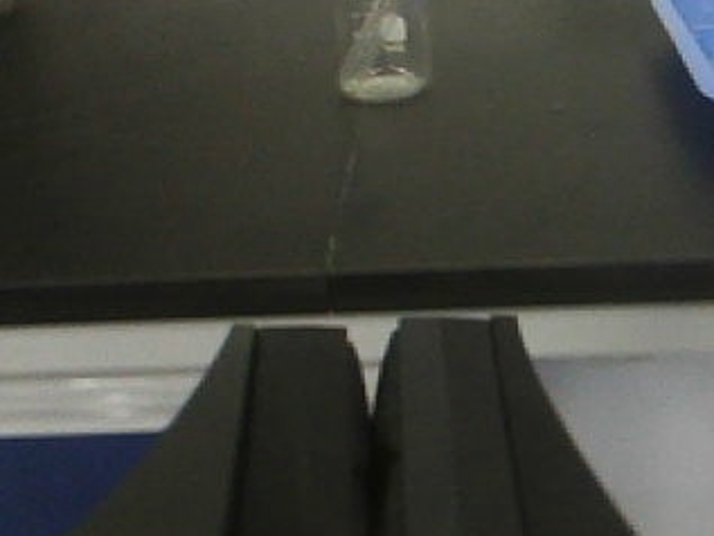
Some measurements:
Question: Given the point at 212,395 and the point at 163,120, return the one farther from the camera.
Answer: the point at 163,120

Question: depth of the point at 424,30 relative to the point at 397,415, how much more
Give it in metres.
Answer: 0.645 meters

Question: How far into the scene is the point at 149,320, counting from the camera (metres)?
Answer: 0.577 meters

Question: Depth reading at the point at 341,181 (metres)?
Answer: 0.643 meters

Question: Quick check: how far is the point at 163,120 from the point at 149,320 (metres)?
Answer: 0.227 meters

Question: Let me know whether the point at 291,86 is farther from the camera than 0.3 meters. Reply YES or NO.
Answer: YES

